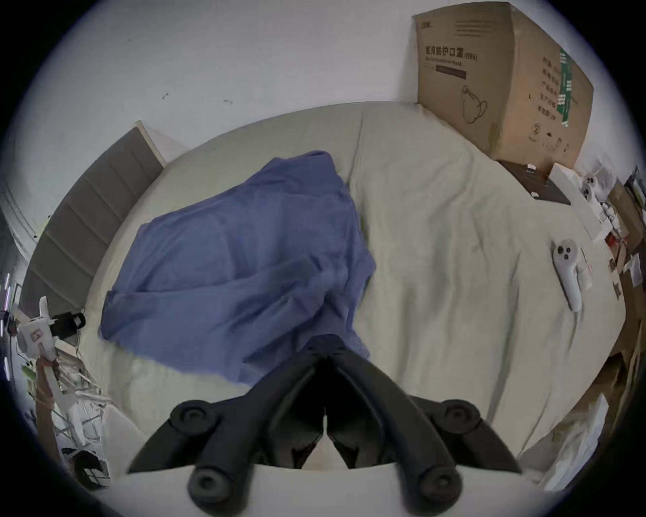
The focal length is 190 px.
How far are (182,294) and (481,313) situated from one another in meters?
0.413

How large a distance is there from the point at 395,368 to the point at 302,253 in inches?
6.81

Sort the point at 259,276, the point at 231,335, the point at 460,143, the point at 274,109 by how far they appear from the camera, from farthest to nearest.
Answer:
the point at 274,109 → the point at 460,143 → the point at 259,276 → the point at 231,335

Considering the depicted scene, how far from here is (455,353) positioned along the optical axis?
15.3cm

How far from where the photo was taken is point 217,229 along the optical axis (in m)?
0.307

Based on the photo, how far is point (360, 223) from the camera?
265mm

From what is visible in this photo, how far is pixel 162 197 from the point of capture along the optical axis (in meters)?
0.509

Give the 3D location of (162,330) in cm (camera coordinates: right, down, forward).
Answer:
(-25.6, 11.4, 22.0)

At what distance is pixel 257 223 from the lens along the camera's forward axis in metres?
0.291

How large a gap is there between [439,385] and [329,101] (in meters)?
1.031

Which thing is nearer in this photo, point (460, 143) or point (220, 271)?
point (220, 271)

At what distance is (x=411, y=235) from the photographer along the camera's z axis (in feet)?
0.789

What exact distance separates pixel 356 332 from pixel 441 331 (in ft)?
0.308

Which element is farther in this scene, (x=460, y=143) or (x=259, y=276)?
(x=460, y=143)

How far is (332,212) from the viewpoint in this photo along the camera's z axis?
27.4cm

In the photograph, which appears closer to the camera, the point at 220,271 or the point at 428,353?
the point at 428,353

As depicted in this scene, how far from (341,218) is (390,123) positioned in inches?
18.00

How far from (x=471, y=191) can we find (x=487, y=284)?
0.192 m

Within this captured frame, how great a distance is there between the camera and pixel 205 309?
0.743 ft

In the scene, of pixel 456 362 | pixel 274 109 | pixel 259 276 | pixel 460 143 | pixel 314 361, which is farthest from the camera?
pixel 274 109

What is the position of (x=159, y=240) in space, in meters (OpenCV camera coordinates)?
(-0.403, -0.044, 0.357)

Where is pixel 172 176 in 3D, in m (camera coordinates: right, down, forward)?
(-0.666, -0.366, 0.621)

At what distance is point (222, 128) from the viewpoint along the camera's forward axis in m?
0.764
